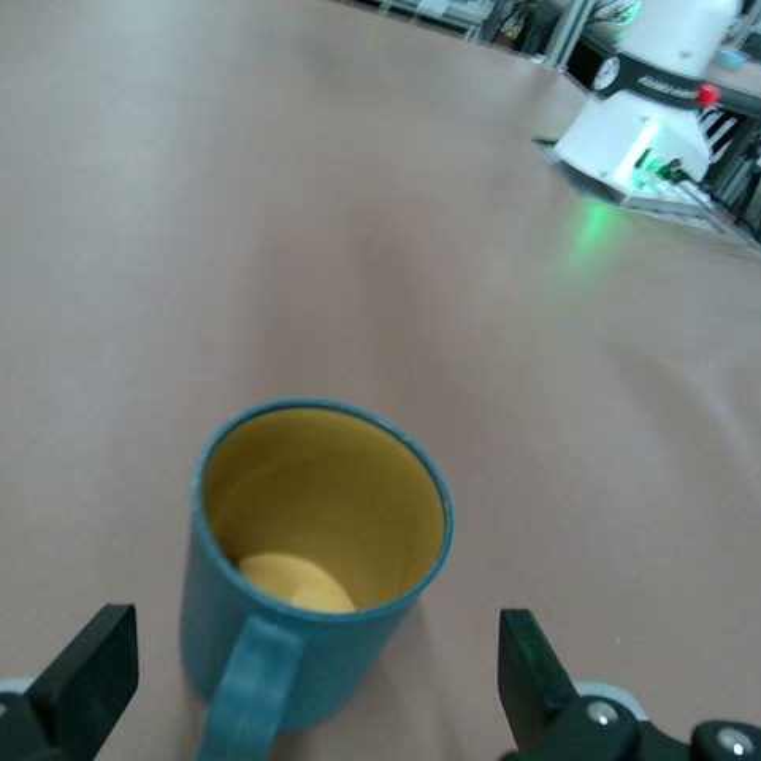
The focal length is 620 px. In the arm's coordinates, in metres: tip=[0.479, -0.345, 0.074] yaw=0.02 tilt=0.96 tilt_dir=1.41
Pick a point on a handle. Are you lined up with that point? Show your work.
Handle: pixel (256, 682)
Going straight down, the gripper lands at: (317, 625)
Gap right in the image ≈ -0.015 m
Gap up in the image ≈ -0.015 m
Image right, in the arm's axes = (cos(yaw), sin(yaw)) = (cos(0.02), sin(0.02)) = (1.000, 0.020)
Image up, in the arm's axes = (-sin(yaw), cos(yaw)) = (-0.020, 1.000)
Move = gap right × image right + gap up × image up = -0.015 × (1.000, 0.020) + (-0.015) × (-0.020, 1.000) = (-0.015, -0.015) m
Target = tip + move = (0.479, -0.345) + (-0.015, -0.015) = (0.464, -0.360) m
Length of the move = √((-0.015)² + (-0.015)²) = 0.021 m
Lined up (within 0.02 m)? 0.021 ≥ 0.02, so no
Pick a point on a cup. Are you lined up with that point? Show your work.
Cup: pixel (324, 511)
Going straight down, the gripper lands at: (317, 625)
Gap right in the image ≈ 0.007 m
Gap up in the image ≈ 0.071 m
Image right, in the arm's axes = (cos(yaw), sin(yaw)) = (cos(0.02), sin(0.02)) = (1.000, 0.020)
Image up, in the arm's axes = (-sin(yaw), cos(yaw)) = (-0.020, 1.000)
Move = gap right × image right + gap up × image up = 0.007 × (1.000, 0.020) + 0.071 × (-0.020, 1.000) = (0.006, 0.071) m
Target = tip + move = (0.479, -0.345) + (0.006, 0.071) = (0.485, -0.274) m
Length of the move = √(0.006² + 0.071²) = 0.071 m
Lined up (within 0.02 m)? 0.071 ≥ 0.02, so no
